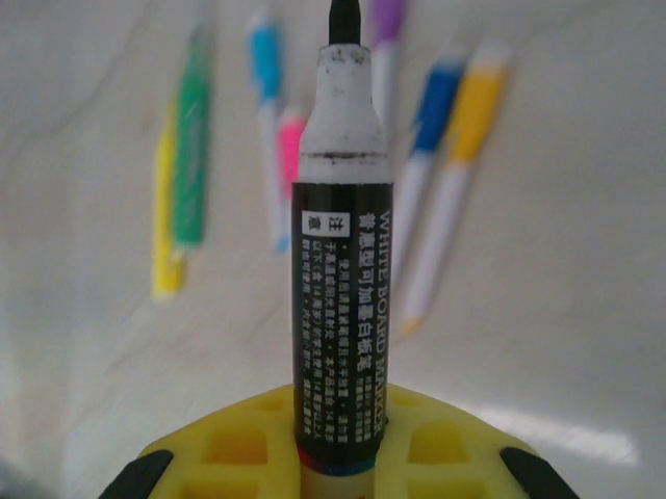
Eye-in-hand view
Q1. How far away from the viewer does the spot at [312, 312] sit (cm)?
A1. I'd say 6.1 cm.

Q2. How far away from the viewer does the spot at [18, 38] sit (cm)?
A2. I'd say 31.9 cm.

Q3. How far away from the viewer does the spot at [485, 472] sit (cm)?
A3. I'd say 5.7 cm.

Q4. How far away from the viewer does the spot at [441, 341] sit (cm)?
A4. I'd say 17.9 cm.

